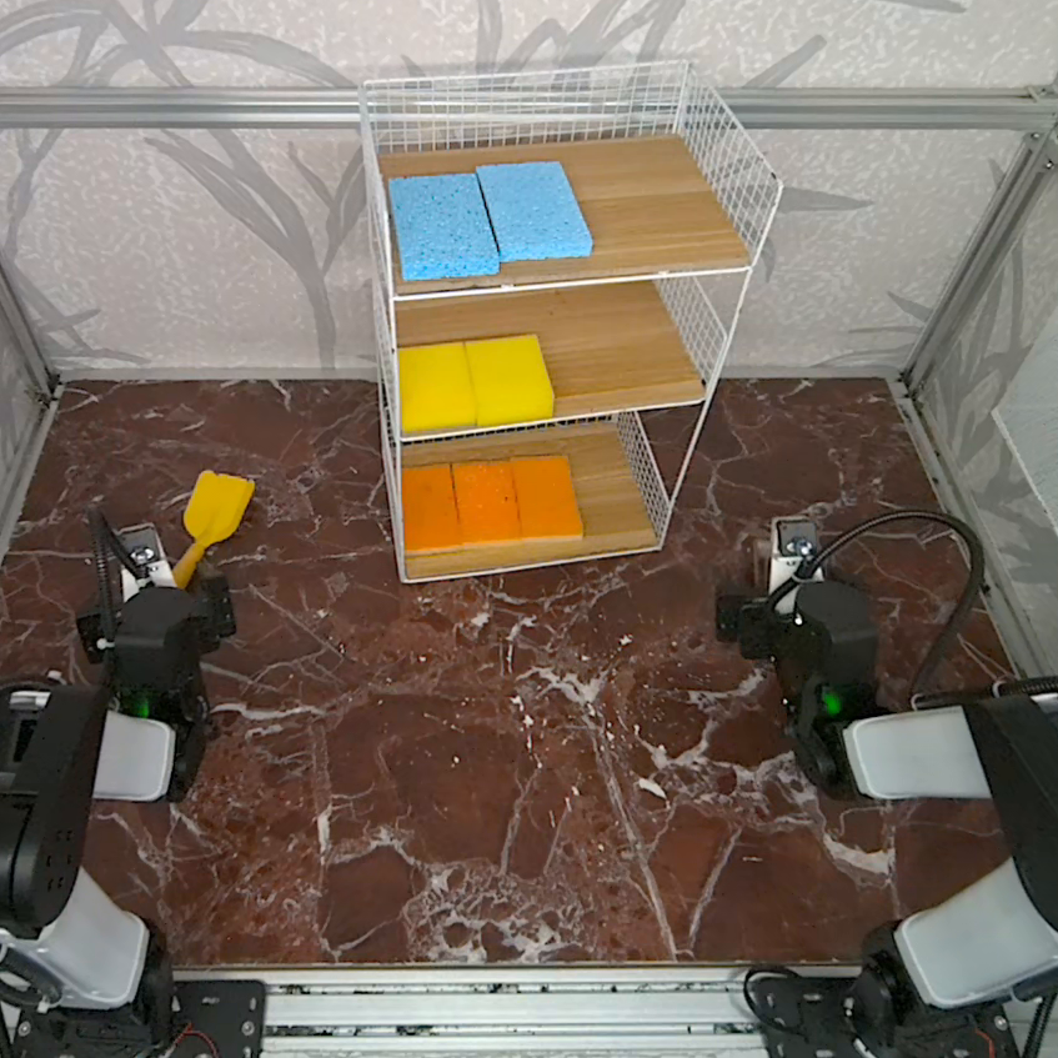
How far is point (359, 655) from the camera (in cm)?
97.4
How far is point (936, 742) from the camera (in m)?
0.597
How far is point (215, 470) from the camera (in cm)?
112.7
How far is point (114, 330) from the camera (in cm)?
121.8
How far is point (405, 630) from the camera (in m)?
0.999
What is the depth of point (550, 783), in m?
0.891
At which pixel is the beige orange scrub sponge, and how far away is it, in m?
(444, 504), 1.068 m
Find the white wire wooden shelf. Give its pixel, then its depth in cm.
(565, 256), 74.2 cm
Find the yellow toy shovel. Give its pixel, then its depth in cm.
(217, 507), 109.2 cm
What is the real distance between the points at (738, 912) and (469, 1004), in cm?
25.2
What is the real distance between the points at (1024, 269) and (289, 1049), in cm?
111.5
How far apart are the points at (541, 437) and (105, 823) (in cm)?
65.0
